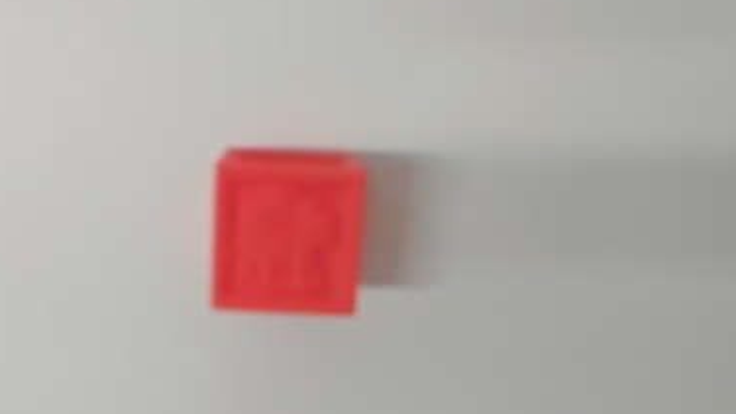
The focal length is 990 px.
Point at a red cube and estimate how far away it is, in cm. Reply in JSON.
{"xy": [287, 205], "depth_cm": 35.3}
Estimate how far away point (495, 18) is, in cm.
38.3
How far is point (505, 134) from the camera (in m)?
0.395
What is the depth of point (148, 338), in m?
0.419
